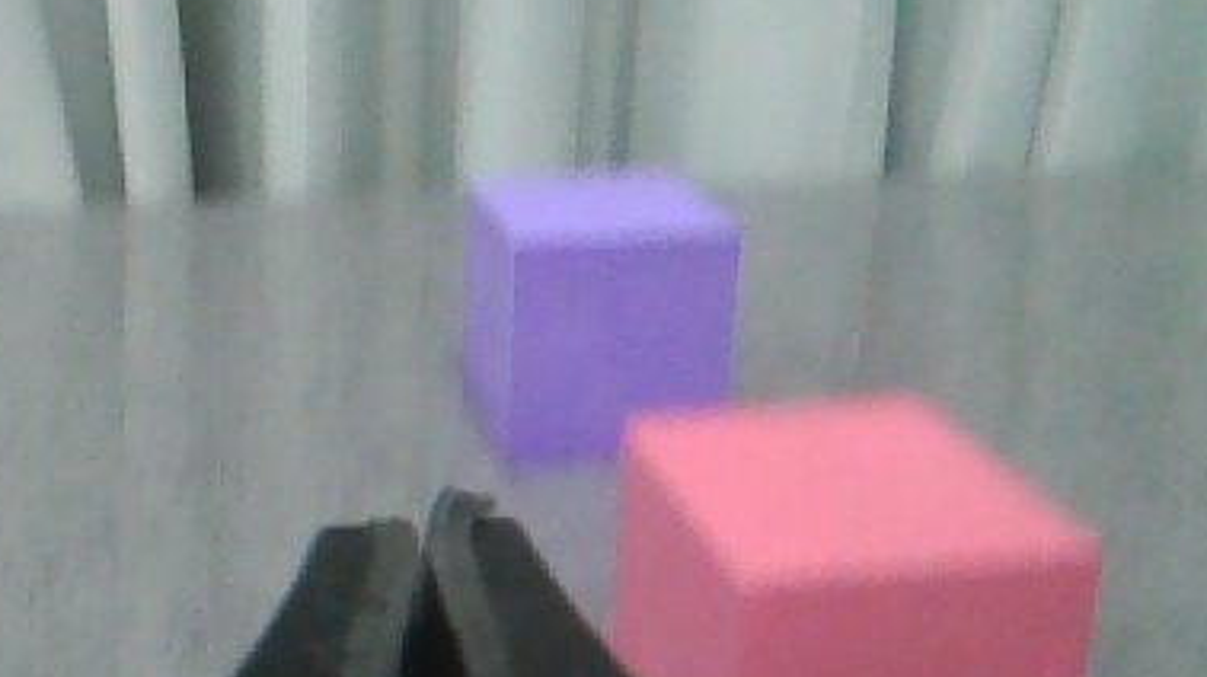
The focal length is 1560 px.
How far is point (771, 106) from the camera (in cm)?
68.9
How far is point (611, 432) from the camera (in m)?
0.414
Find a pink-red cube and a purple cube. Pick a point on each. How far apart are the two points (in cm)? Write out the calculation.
Pink-red cube: pixel (854, 605), depth ≈ 24.1 cm
Purple cube: pixel (598, 276), depth ≈ 40.1 cm
Difference across the image ≈ 5.3 cm
Depth difference = 40.1 − 24.1 = 16.0 cm
Straight-line distance = √(difference across the image² + depth difference²) = √(5.3² + 16.0²) = 16.9 cm
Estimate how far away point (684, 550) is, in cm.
26.1
